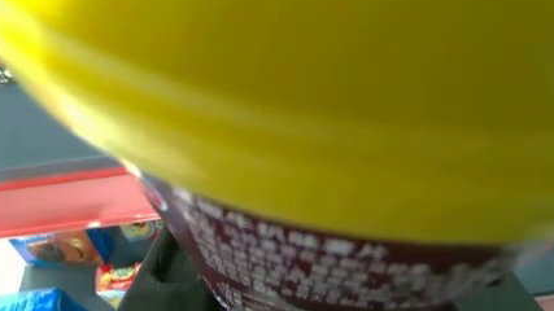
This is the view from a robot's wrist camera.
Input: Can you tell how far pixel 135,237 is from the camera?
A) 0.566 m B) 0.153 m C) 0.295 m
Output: A) 0.566 m
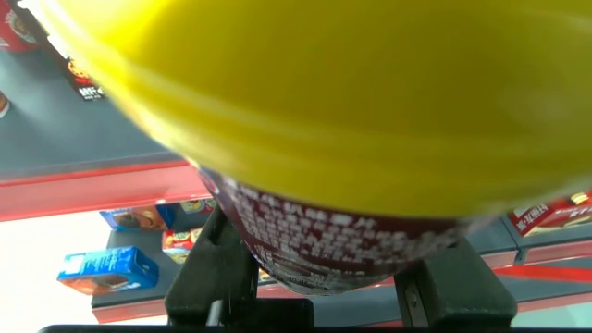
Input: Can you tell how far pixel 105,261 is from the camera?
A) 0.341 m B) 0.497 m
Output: B) 0.497 m
